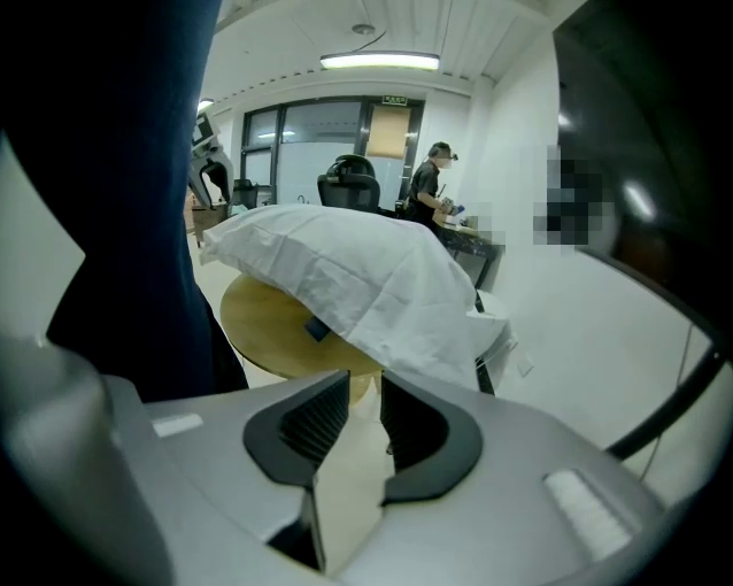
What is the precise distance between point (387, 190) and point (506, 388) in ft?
9.50

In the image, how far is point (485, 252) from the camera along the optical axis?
1166mm

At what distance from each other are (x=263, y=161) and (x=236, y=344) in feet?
13.08

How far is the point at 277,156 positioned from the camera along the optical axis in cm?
254.9

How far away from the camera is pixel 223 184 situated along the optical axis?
0.27 meters

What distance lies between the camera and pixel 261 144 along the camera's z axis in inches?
96.40

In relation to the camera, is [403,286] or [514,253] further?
[514,253]

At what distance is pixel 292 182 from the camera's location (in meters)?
2.76

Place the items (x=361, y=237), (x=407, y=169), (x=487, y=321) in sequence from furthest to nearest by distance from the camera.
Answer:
(x=407, y=169) → (x=487, y=321) → (x=361, y=237)

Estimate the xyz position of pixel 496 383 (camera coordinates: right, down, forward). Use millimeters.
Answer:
(794, 557, 852)

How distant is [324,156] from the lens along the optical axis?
2.46 metres

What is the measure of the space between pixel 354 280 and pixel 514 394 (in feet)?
3.52

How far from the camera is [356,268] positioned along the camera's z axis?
9.41 inches

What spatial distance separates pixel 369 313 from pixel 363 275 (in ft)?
0.17

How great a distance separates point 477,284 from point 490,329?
607 millimetres

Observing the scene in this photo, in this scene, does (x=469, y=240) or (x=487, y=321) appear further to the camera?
(x=469, y=240)

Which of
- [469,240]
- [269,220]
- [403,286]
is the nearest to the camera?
[403,286]

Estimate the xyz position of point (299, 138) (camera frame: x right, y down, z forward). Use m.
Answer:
(-1.206, -2.753, 2.350)

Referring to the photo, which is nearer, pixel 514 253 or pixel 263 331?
pixel 263 331

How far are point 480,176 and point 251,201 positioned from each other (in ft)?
10.17

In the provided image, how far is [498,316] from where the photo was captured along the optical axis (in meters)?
0.84

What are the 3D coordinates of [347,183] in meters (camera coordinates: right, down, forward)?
(-0.097, -0.557, 0.790)

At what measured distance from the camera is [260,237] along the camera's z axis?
310mm
